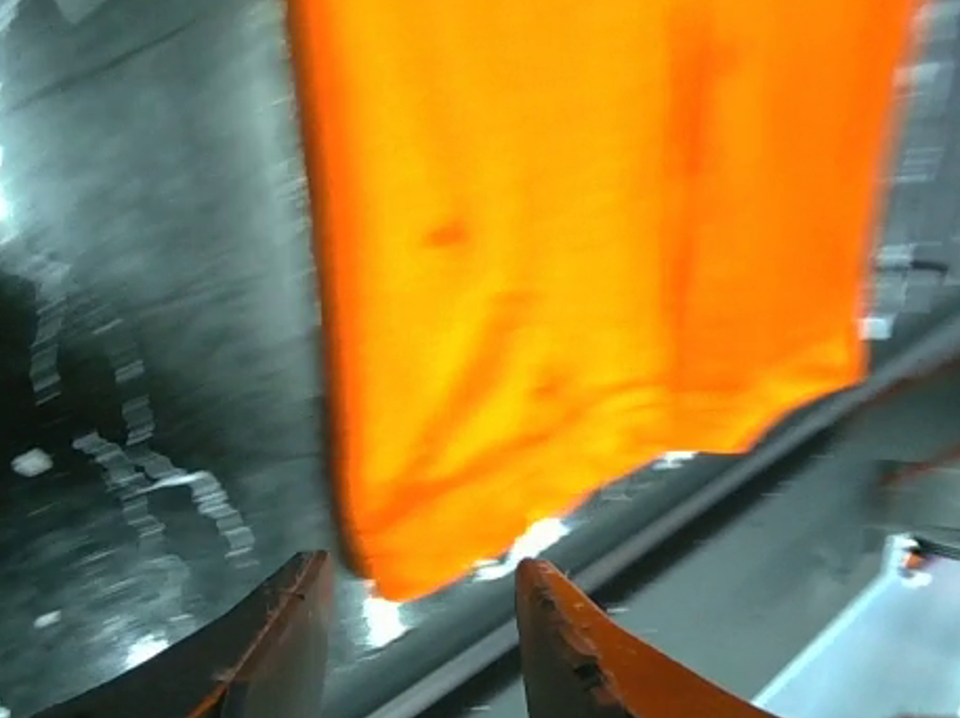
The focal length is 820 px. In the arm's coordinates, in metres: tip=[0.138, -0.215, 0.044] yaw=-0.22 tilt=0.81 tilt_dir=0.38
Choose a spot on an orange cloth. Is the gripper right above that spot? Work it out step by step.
Orange cloth: at (595, 166)
Spot straight below the gripper: (315, 502)
Offset right in the image ≈ 0.071 m
Offset up in the image ≈ 0.065 m
Image right, in the arm's axes = (cos(yaw), sin(yaw)) = (cos(-0.22), sin(-0.22)) = (0.976, -0.218)
Image up, in the arm's axes = (-sin(yaw), cos(yaw)) = (0.218, 0.976)
Move = offset right · image right + offset up · image up = 0.071 · (0.976, -0.218) + 0.065 · (0.218, 0.976) = (0.083, 0.048) m
Target = tip + move = (0.138, -0.215) + (0.083, 0.048) = (0.221, -0.167) m
Length of the move = √(0.083² + 0.048²) = 0.096 m
Lined up (within 0.02 m)? 0.096 ≥ 0.02, so no
